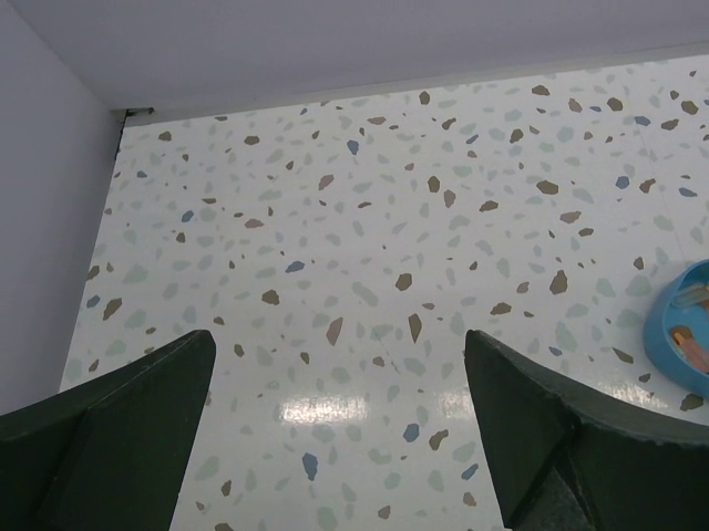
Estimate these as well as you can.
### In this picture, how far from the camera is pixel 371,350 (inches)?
roughly 15.4 inches

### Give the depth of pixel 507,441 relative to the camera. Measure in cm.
roughly 10.7 centimeters

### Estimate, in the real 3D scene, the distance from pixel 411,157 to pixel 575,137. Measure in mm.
roughly 172 millimeters

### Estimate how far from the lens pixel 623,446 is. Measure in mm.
roughly 61 millimeters

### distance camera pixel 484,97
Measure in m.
roughly 0.486 meters

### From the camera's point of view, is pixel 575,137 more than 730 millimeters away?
nope

